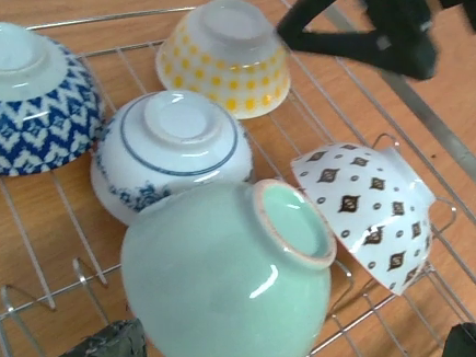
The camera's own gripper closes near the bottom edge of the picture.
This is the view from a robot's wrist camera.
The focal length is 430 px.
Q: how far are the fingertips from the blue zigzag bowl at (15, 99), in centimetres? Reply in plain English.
The distance separating the blue zigzag bowl at (15, 99) from the fingertips is 25.9 cm.
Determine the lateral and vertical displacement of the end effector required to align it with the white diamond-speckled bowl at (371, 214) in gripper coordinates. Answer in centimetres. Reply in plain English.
To line the gripper up with the white diamond-speckled bowl at (371, 214) in its own frame, it should move 4.3 cm to the right and 4.4 cm down.
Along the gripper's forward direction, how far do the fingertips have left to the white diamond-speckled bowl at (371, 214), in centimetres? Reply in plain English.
Counting only the direction the gripper points, the white diamond-speckled bowl at (371, 214) is ahead of the jaw tips by 14.4 cm.
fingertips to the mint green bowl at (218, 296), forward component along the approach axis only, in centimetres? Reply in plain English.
Ignoring sideways offset, the mint green bowl at (218, 296) is ahead of the fingertips along the approach axis by 7.6 cm.
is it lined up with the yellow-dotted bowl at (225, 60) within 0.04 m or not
no
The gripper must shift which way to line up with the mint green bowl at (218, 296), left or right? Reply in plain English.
From the hand's current position, the mint green bowl at (218, 296) is to the left.
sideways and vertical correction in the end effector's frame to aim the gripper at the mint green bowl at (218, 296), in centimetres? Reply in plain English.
To center the mint green bowl at (218, 296) on the tool axis, the gripper moves 3.3 cm to the left and 4.9 cm down.
